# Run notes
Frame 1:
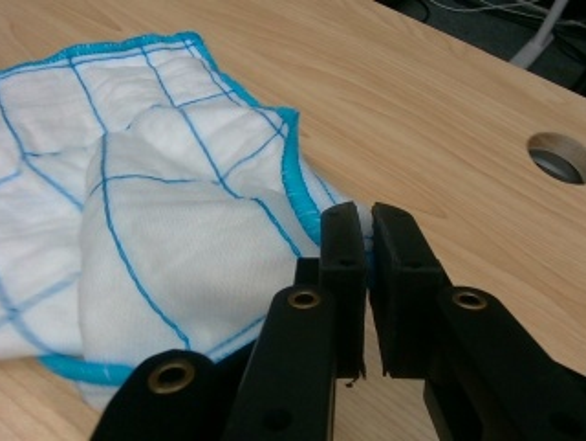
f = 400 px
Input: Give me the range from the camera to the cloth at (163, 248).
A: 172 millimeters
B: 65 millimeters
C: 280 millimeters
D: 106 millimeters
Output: A
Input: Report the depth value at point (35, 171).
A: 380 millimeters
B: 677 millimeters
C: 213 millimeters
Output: C
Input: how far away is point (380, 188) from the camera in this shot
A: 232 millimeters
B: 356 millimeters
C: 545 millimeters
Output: A
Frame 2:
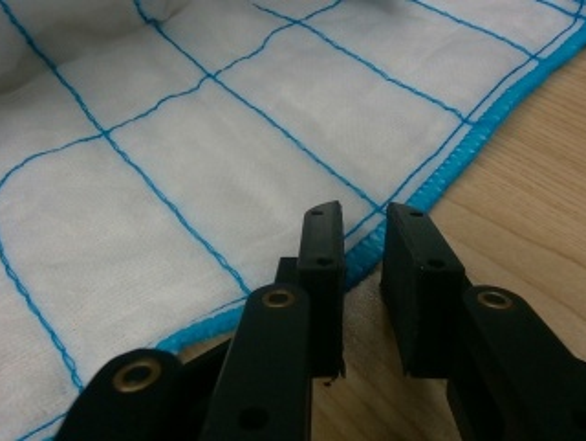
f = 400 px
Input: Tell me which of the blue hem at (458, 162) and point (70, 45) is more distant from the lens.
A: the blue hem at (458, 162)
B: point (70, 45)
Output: B
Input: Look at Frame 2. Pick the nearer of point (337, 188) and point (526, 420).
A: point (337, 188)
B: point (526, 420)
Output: B
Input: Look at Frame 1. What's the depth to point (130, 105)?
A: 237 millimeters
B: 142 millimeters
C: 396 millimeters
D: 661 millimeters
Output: A
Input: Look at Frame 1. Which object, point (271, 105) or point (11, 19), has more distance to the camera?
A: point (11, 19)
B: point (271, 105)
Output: A
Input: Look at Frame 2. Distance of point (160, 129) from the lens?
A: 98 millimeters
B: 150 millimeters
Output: B
